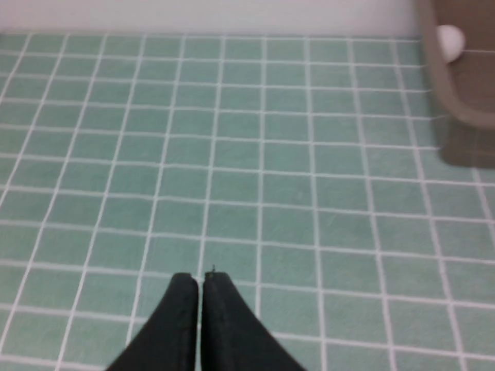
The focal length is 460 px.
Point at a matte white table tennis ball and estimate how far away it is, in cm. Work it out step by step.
Pixel: (449, 34)
Edge pixels: (447, 25), (457, 57)
Span in the image = √((457 − 447)² + (57 − 25)²) = 34 px
Actual span ≈ 3.3 cm
Distance = focal length × actual span / span in the image = 460 × 3.3 / 34 = 44.6 cm
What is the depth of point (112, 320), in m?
0.344
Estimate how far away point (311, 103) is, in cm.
45.4
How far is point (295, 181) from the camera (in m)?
0.405
